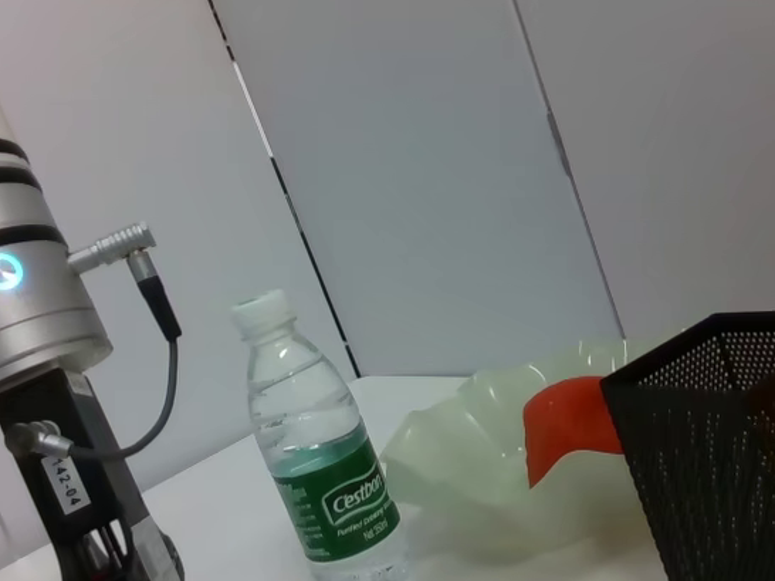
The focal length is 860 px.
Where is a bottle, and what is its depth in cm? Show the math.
Pixel: (325, 469)
Opposite edges: (266, 464), (365, 425)
Size in pixels = √((365 − 266)² + (464 − 425)²) = 106 px
Actual size ≈ 5.9 cm
Distance from the camera = focal length × actual size / size in pixels = 860 × 5.9 / 106 = 47.9 cm
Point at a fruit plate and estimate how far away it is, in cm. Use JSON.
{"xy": [470, 460], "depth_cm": 56.4}
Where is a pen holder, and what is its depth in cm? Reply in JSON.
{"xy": [745, 476], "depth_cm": 30.0}
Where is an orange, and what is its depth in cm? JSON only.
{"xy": [571, 418], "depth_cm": 45.9}
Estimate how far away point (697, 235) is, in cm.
57.1
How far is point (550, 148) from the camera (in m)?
0.642
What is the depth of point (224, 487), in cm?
78.3
